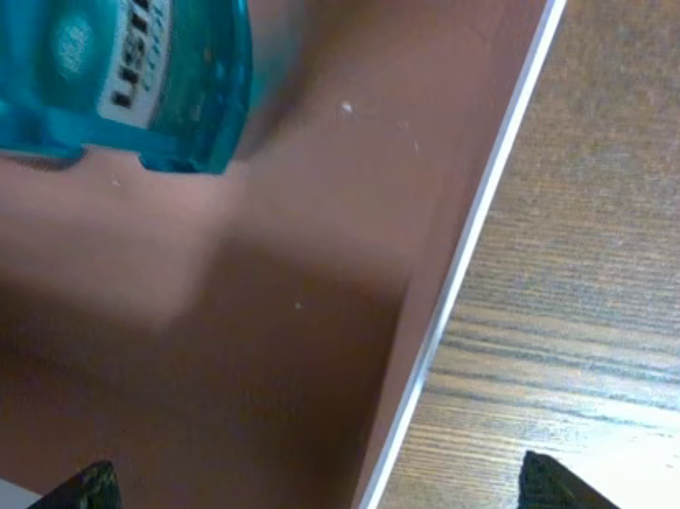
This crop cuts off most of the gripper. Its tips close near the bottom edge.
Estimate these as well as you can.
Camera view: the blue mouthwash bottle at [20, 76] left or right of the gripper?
Left

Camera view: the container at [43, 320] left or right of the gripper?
Left

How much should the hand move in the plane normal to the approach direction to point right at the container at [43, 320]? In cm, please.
11.3 centimeters to the left; 3.6 centimeters down

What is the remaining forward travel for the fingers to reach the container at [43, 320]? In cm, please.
13.5 centimeters

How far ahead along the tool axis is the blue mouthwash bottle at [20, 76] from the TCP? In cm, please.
2.4 centimeters

